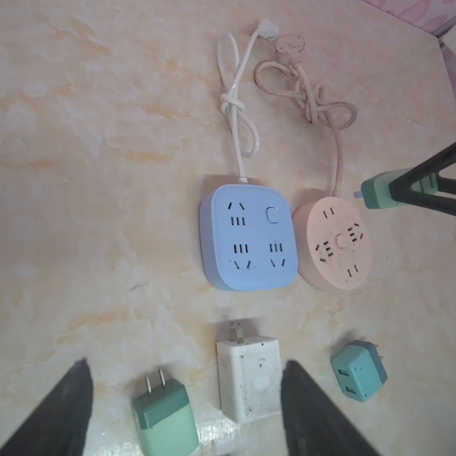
Which is closer to the fingertips of the gripper in this image, the light green charger at (161, 408) or the teal charger at (358, 364)?
Answer: The light green charger
Answer right or left: where is the teal charger at (358, 364) relative to the white charger at (249, 357) in the photo?
Answer: Right
